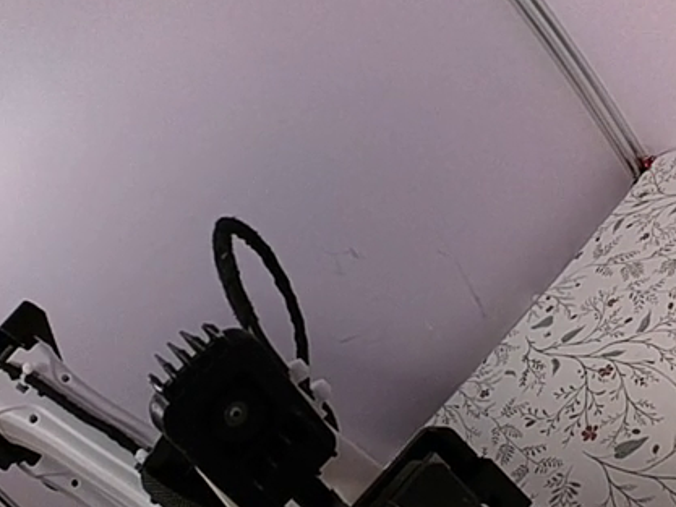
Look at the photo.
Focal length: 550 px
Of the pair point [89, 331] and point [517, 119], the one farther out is point [517, 119].
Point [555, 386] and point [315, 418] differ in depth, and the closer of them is point [315, 418].
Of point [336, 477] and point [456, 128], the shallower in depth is point [336, 477].
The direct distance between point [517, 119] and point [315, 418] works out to 27.6 inches.
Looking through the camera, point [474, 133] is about 29.0 inches away.
